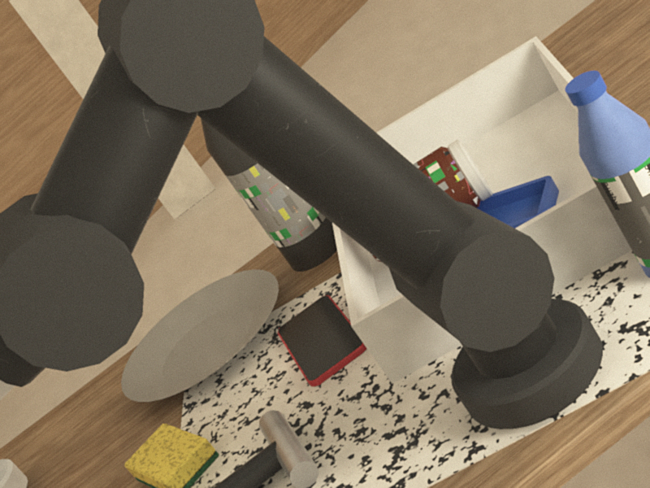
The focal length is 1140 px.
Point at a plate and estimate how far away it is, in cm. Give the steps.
Position in the image: (199, 335)
Opposite edges: (125, 394), (275, 276)
Span in the image = sqrt((275 - 125)**2 + (394 - 276)**2) = 191 px
True span ~ 22.2 cm
Depth = focal length * true span / span in the image = 1140 * 22.2 / 191 = 132.5 cm
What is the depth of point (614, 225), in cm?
101.8
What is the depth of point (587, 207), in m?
1.008
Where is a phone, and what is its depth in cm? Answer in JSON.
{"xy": [321, 341], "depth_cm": 119.7}
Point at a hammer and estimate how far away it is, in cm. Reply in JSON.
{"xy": [275, 457], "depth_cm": 104.7}
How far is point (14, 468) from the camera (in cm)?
131.8
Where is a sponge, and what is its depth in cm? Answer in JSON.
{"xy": [171, 459], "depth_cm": 113.7}
